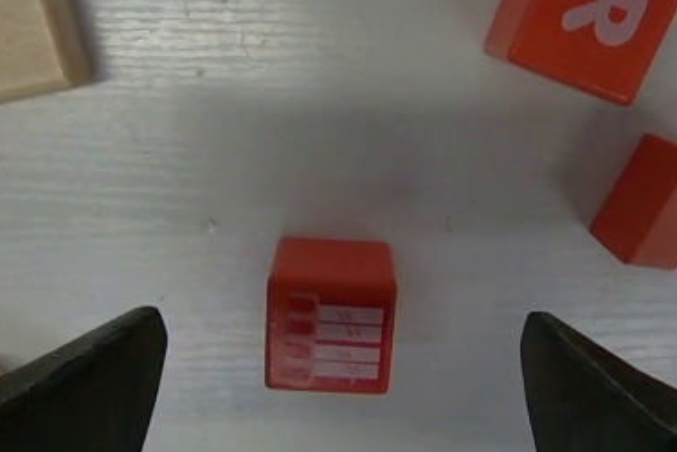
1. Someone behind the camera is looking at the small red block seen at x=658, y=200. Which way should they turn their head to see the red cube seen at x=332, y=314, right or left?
Left
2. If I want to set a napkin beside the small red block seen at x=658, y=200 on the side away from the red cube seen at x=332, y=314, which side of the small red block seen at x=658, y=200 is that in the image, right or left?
Right
